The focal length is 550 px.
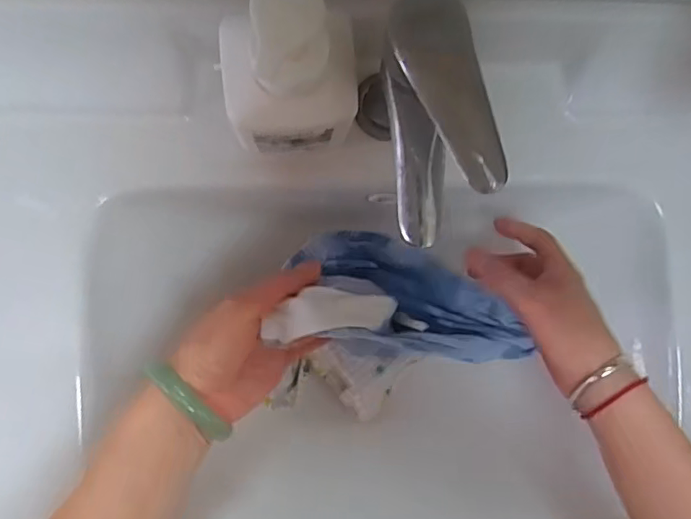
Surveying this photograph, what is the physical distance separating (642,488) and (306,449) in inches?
10.89

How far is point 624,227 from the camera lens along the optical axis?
18.98 inches

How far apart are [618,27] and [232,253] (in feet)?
1.20

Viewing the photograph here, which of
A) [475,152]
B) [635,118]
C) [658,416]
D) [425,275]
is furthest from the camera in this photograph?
[635,118]

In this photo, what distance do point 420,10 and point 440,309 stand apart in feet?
0.71

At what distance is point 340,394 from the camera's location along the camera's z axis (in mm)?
516

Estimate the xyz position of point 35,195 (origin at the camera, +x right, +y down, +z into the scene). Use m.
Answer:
(-0.255, -0.053, 0.460)

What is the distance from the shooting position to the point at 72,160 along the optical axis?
46.7cm

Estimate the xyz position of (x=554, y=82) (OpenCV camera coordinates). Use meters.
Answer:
(0.173, -0.146, 0.458)

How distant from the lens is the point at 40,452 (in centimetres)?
46.4

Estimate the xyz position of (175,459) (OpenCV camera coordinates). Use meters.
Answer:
(-0.099, 0.116, 0.323)

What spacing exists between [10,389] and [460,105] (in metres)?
0.41

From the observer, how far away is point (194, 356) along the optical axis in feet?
1.11

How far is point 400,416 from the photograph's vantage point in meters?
0.52

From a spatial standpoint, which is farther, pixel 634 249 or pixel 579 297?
pixel 634 249

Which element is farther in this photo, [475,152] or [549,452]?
[549,452]

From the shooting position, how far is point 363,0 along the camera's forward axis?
0.36 meters

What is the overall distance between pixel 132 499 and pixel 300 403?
217 millimetres

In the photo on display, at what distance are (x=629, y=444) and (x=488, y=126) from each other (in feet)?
0.68

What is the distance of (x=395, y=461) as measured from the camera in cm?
51.3

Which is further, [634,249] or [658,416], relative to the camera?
[634,249]

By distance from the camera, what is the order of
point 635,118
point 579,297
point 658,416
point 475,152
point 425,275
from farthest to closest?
point 635,118 → point 425,275 → point 579,297 → point 658,416 → point 475,152

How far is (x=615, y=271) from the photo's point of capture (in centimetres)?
49.1
